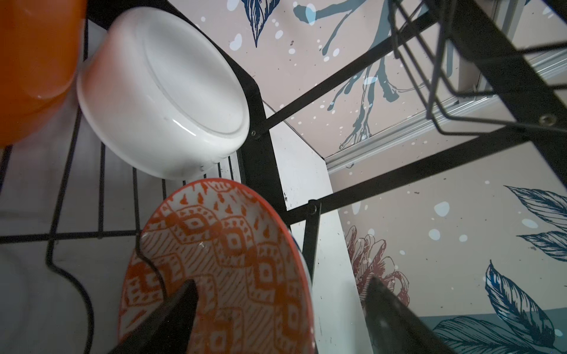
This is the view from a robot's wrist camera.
Would a gripper nudging the white bowl at (162, 98) straight to the image's closest side edge push it right or left? left
If this photo were cropped to just its left half, would most of the white bowl at (162, 98) survive the crop? yes
After the wrist spins the camera 360 degrees about its viewing axis, where does the dish rack at (503, 64) appear, right or left? right
